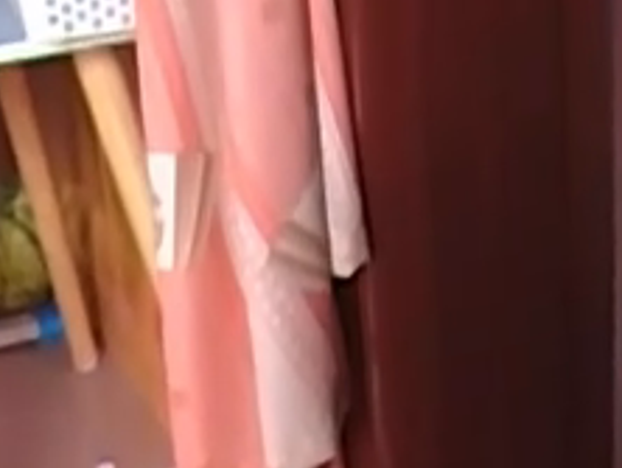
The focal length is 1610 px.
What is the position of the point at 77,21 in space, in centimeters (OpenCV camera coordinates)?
(-18.7, -17.0, 129.2)

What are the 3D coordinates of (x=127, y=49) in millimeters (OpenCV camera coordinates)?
(-148, -149, 1300)

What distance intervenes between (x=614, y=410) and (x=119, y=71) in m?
0.577

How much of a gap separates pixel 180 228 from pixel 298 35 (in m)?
0.200

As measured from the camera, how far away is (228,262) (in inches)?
51.14

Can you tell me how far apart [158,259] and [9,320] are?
4.040 ft

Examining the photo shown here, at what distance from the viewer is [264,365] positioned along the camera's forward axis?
4.292 ft

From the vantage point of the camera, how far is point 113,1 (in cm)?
126.1

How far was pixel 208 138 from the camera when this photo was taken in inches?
50.37

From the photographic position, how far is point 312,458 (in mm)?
1275

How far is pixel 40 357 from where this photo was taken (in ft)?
8.133

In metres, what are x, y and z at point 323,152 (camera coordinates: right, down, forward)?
(0.009, -0.061, 1.220)

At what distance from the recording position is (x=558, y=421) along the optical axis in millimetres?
1569

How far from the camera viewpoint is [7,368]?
2.449 metres

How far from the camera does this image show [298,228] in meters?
1.251
